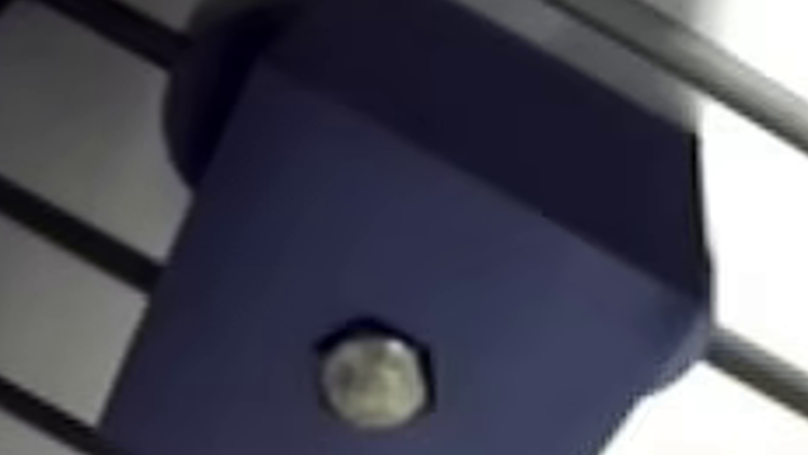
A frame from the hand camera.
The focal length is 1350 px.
How wide should I open the fingers to get around the bolt @ <372, 362> (millimetres)? Digits only. -> 17
